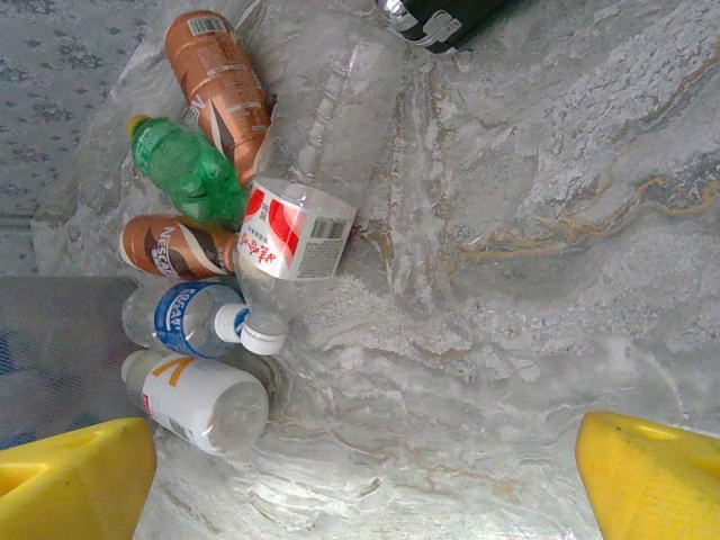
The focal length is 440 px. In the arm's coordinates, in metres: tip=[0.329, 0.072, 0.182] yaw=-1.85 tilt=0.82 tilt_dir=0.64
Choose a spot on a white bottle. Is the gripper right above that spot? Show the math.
White bottle: pixel (333, 111)
Where the gripper would land: (578, 340)
Gap right in the picture ≈ -0.130 m
Gap up in the picture ≈ 0.140 m
Picture right, in the arm's axes = (cos(yaw), sin(yaw)) = (cos(-1.85), sin(-1.85)) = (-0.276, -0.961)
Picture up, in the arm's axes = (-sin(yaw), cos(yaw)) = (0.961, -0.276)
Move = gap right × picture right + gap up × picture up = -0.130 × (-0.276, -0.961) + 0.140 × (0.961, -0.276) = (0.170, 0.086) m
New position = tip + move = (0.329, 0.072) + (0.170, 0.086) = (0.499, 0.158) m
Length of the move = √(0.170² + 0.086²) = 0.191 m
Lined up (within 0.02 m)? 0.191 ≥ 0.02, so no
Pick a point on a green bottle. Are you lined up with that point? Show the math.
Green bottle: pixel (178, 160)
Where the gripper would land: (578, 340)
Gap right in the picture ≈ -0.279 m
Gap up in the picture ≈ 0.133 m
Picture right, in the arm's axes = (cos(yaw), sin(yaw)) = (cos(-1.85), sin(-1.85)) = (-0.276, -0.961)
Picture up, in the arm's axes = (-sin(yaw), cos(yaw)) = (0.961, -0.276)
Move = gap right × picture right + gap up × picture up = -0.279 × (-0.276, -0.961) + 0.133 × (0.961, -0.276) = (0.205, 0.231) m
New position = tip + move = (0.329, 0.072) + (0.205, 0.231) = (0.534, 0.303) m
Length of the move = √(0.205² + 0.231²) = 0.309 m
Lined up (within 0.02 m)? 0.309 ≥ 0.02, so no
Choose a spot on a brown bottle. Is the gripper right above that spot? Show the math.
Brown bottle: pixel (216, 75)
Where the gripper would land: (578, 340)
Gap right in the picture ≈ -0.225 m
Gap up in the picture ≈ 0.186 m
Picture right, in the arm's axes = (cos(yaw), sin(yaw)) = (cos(-1.85), sin(-1.85)) = (-0.276, -0.961)
Picture up, in the arm's axes = (-sin(yaw), cos(yaw)) = (0.961, -0.276)
Move = gap right × picture right + gap up × picture up = -0.225 × (-0.276, -0.961) + 0.186 × (0.961, -0.276) = (0.241, 0.165) m
New position = tip + move = (0.329, 0.072) + (0.241, 0.165) = (0.570, 0.237) m
Length of the move = √(0.241² + 0.165²) = 0.292 m
Lined up (within 0.02 m)? 0.292 ≥ 0.02, so no
